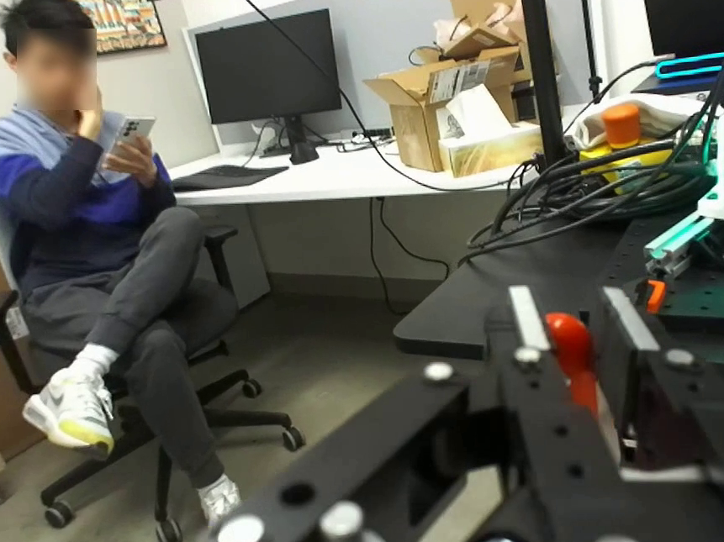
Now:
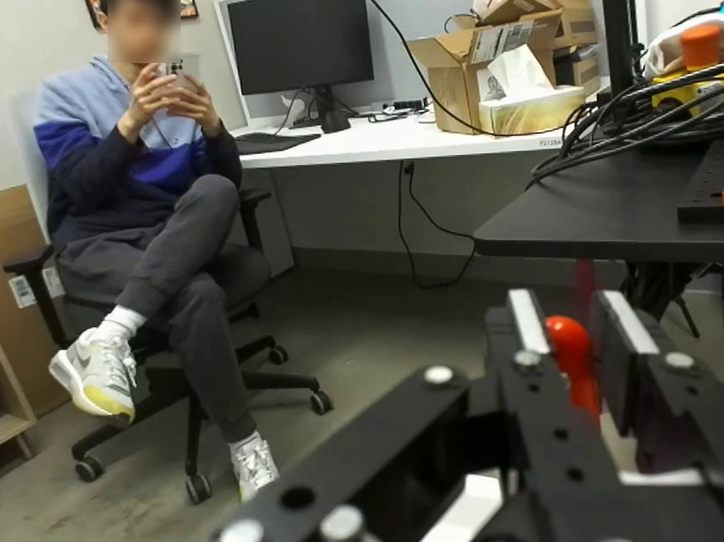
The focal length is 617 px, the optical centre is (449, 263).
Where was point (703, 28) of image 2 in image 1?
[622, 107]
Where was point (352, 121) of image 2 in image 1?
[321, 151]
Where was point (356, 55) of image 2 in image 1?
[322, 86]
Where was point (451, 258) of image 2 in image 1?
[423, 282]
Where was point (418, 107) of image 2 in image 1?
[386, 135]
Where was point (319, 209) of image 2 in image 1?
[293, 235]
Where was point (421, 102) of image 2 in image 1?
[389, 131]
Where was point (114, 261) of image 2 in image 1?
[80, 306]
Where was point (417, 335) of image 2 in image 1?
[390, 363]
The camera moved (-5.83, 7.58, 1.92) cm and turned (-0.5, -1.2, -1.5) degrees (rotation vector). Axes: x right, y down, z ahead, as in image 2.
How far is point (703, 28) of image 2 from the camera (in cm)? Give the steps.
Match in image 1: (622, 107)
Lens distortion: small
Without the rotation = (622, 107) rotated by (0.5, 1.2, 1.5) degrees = (641, 105)
Parallax in y = 105 − 28 = 77 px
Pixels from centre = 105 − 263 = -158 px
Depth = (focal length × move down − pixels from centre × move ahead) ÷ parallax = (617 × 7.58 − (-158) × 1.92) ÷ 77 = (4676.86 − (-303.36)) ÷ 77 = 4980.22 ÷ 77 = 64.7 cm
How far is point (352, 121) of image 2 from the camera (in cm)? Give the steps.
Match in image 1: (321, 151)
Lens distortion: small
Without the rotation = (321, 151) rotated by (0.5, 1.2, 1.5) degrees = (337, 143)
Parallax in y = 143 − 121 = 22 px
Pixels from centre = 143 − 263 = -120 px
Depth = (focal length × move down − pixels from centre × move ahead) ÷ parallax = (617 × 7.58 − (-120) × 1.92) ÷ 22 = (4676.86 − (-230.4)) ÷ 22 = 4907.26 ÷ 22 = 223.1 cm
